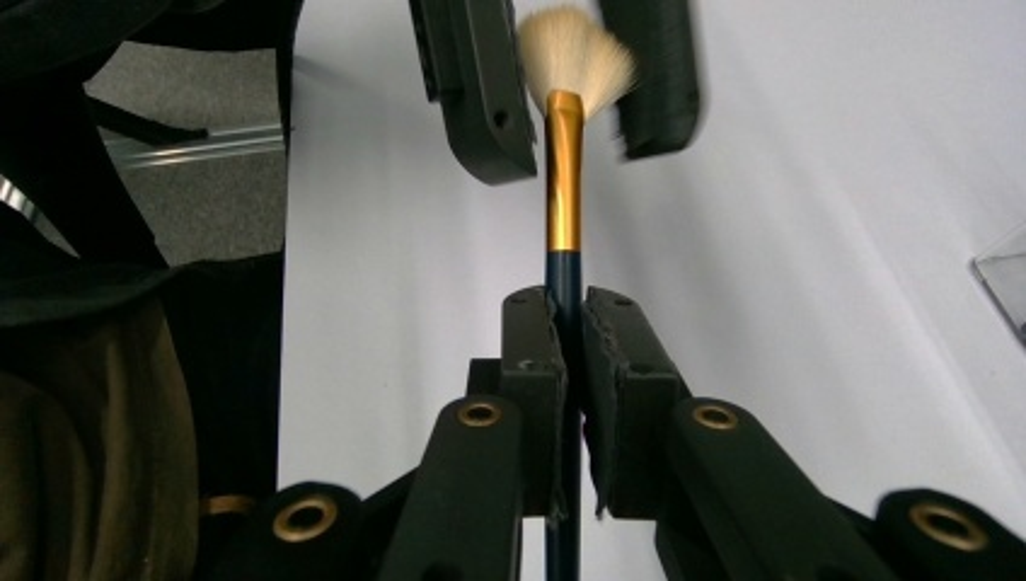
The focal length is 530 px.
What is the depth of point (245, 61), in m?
1.178
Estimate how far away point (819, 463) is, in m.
0.204
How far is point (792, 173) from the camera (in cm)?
27.6
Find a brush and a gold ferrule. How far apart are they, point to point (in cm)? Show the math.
Brush: at (579, 64), depth ≈ 9.5 cm
Gold ferrule: at (565, 110), depth ≈ 9.3 cm
Offset across the image ≈ 0.9 cm
Depth offset = 9.5 − 9.3 = 0.2 cm
Total distance = √(offset across the image² + depth offset²) = √(0.9² + 0.2²) = 0.9 cm
